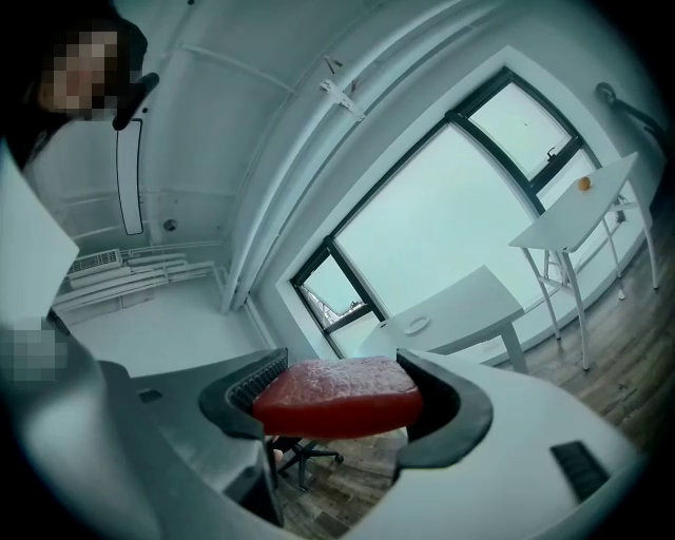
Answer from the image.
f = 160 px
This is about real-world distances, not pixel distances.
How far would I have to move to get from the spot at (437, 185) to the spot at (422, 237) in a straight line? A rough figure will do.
About 0.46 m
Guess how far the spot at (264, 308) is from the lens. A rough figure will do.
About 2.34 m
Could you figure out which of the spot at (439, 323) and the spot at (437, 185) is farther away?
The spot at (437, 185)
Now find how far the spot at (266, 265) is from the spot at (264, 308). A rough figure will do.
About 0.81 m
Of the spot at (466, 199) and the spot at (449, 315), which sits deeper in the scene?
The spot at (466, 199)
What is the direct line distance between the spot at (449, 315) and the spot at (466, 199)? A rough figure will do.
About 1.00 m
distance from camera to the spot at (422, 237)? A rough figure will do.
About 1.26 m
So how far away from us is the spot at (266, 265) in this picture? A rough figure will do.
About 1.95 m
